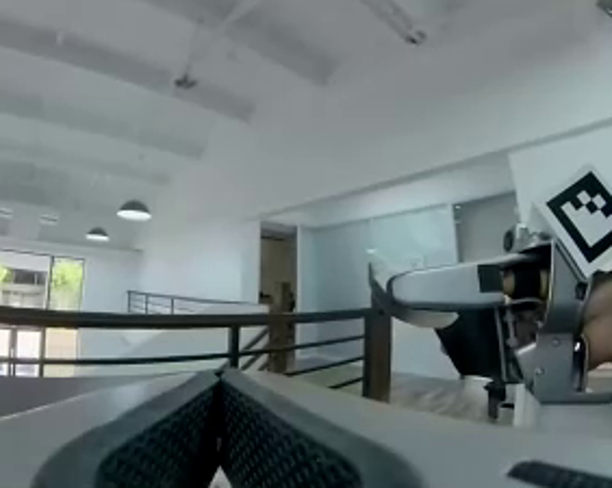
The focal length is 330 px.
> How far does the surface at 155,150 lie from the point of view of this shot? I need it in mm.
Along the camera's viewing axis, the surface at 155,150 is 5376 mm out.
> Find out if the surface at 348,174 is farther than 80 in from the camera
yes
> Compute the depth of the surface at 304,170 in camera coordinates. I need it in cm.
The z-distance from the camera to the surface at 304,170 is 410.2 cm.
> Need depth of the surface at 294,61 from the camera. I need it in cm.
The depth of the surface at 294,61 is 339.0 cm.
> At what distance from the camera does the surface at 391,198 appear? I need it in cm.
The surface at 391,198 sits 497.6 cm from the camera.
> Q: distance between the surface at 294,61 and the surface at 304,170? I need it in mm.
A straight line from the surface at 294,61 to the surface at 304,170 would be 1325 mm long.
